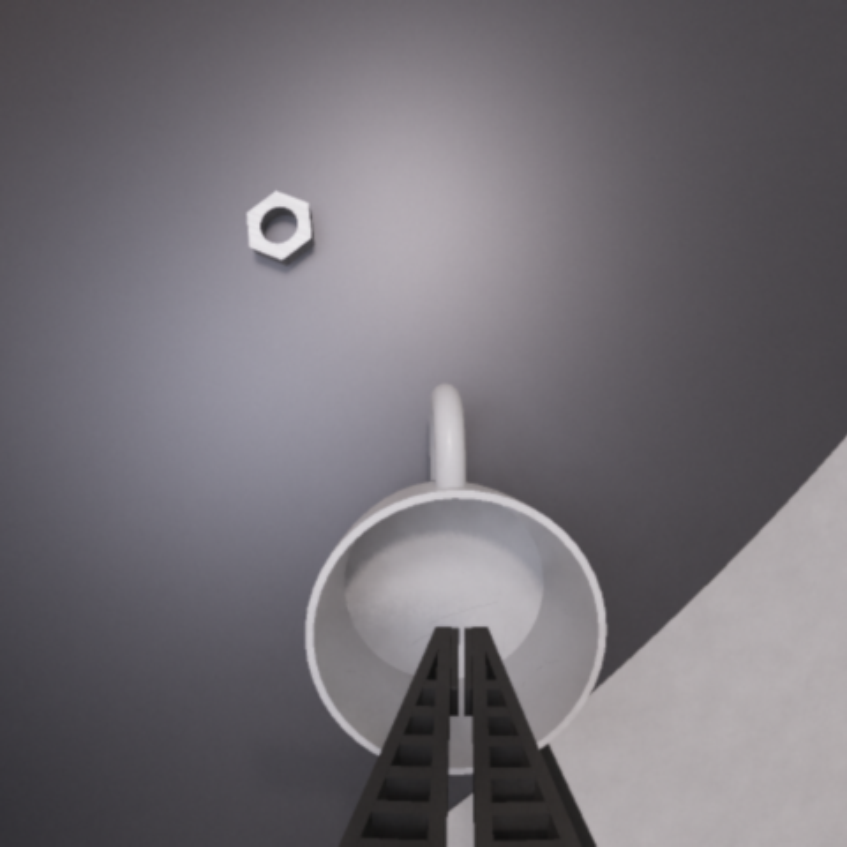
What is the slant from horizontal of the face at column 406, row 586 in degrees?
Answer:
0°
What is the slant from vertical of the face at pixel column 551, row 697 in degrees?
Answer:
1°
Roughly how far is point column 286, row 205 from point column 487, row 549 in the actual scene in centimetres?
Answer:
16.6 centimeters
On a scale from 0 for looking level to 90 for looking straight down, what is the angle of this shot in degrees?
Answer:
89°
